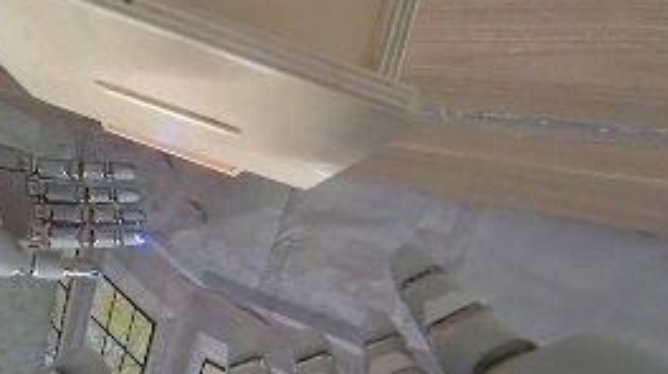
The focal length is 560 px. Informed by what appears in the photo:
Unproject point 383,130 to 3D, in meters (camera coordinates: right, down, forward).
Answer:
(0.014, -0.015, 0.190)

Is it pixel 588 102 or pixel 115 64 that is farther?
pixel 588 102

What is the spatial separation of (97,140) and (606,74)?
891mm

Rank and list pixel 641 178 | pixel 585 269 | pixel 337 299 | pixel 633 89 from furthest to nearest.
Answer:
pixel 337 299
pixel 585 269
pixel 641 178
pixel 633 89

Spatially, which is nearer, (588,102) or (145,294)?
(588,102)

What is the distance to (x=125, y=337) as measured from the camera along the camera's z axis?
2.907ft

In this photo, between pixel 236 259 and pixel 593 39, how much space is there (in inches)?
23.25

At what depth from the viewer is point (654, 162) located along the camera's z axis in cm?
47.4

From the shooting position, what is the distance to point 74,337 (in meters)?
0.939

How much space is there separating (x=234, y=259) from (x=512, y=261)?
0.382m

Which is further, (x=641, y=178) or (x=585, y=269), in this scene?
(x=585, y=269)

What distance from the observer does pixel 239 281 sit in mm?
818

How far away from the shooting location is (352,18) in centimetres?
19.3

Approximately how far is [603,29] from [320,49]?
19.9cm

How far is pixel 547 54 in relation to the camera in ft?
1.202

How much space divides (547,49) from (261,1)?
0.228 metres

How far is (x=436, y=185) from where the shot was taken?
0.707m

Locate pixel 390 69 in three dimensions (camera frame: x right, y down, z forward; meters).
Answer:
(0.015, -0.031, 0.185)

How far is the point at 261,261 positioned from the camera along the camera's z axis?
2.673 ft

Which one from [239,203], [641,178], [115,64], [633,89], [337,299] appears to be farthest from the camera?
[239,203]

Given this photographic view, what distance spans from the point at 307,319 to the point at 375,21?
1.986ft

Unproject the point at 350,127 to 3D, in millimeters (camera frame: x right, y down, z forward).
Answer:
(4, -17, 195)

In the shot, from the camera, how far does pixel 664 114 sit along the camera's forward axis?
40.0cm
